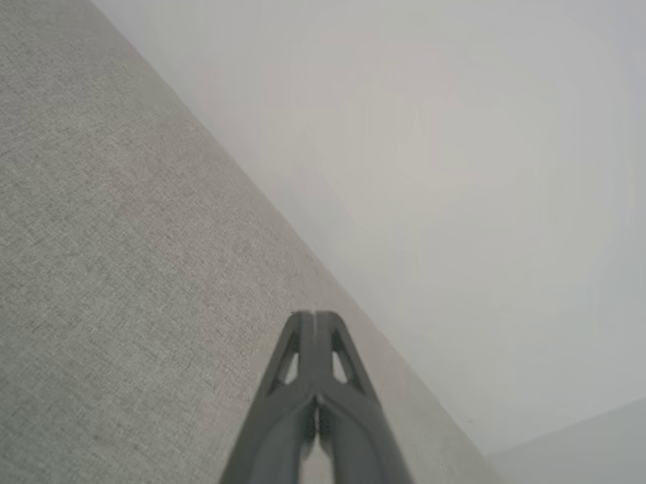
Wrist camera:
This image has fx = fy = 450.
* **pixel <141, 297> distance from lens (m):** 0.22
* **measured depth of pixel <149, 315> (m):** 0.22
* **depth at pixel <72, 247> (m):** 0.21
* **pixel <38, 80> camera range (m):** 0.26
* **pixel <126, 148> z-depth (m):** 0.29
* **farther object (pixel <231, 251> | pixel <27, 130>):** pixel <231, 251>
